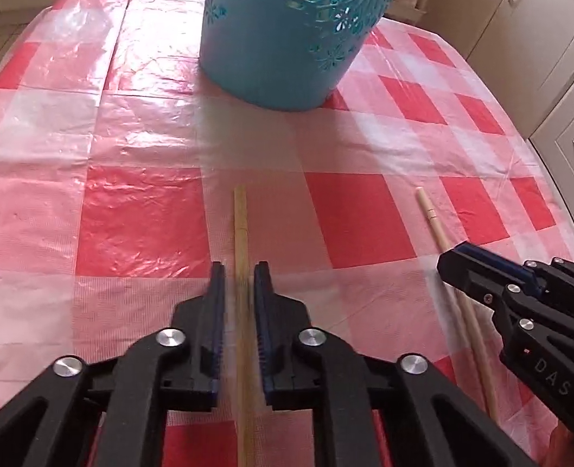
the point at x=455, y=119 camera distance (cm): 27.6
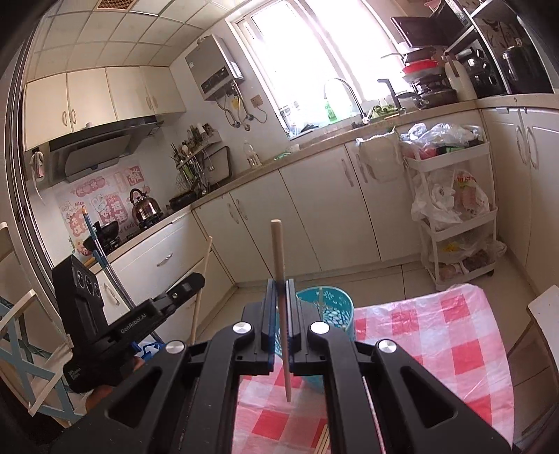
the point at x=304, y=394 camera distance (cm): 30.1
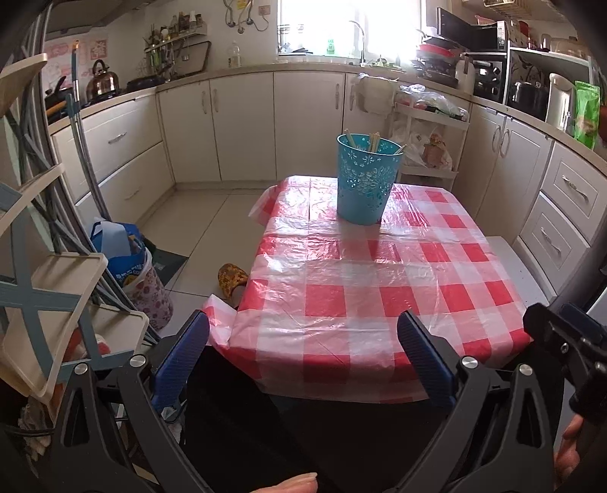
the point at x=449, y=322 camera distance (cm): 28.0
